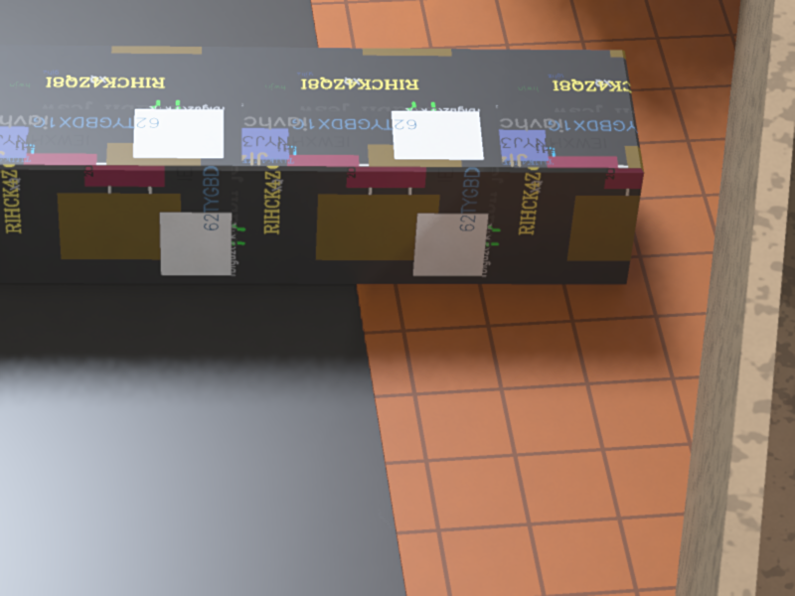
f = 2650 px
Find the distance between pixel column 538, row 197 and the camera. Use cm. 60.6 centimeters
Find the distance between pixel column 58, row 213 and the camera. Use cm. 60.3 centimeters
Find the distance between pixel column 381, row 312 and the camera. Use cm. 61.9 centimeters
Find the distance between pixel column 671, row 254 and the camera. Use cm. 63.7 centimeters
